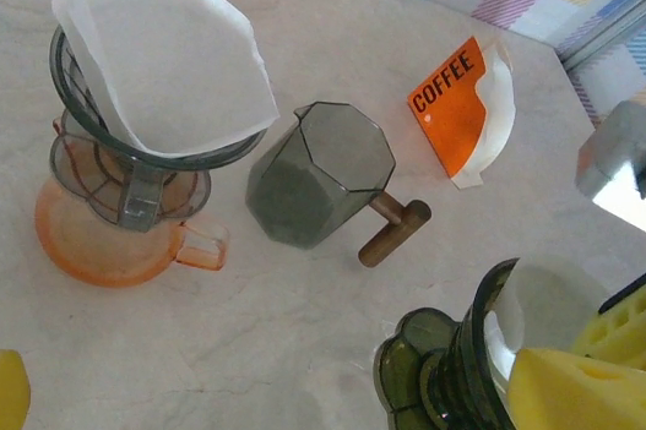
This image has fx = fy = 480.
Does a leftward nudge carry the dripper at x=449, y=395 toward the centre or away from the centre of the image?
Toward the centre
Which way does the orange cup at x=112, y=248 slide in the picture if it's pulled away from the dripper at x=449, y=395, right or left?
Left
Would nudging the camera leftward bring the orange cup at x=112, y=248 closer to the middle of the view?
Yes
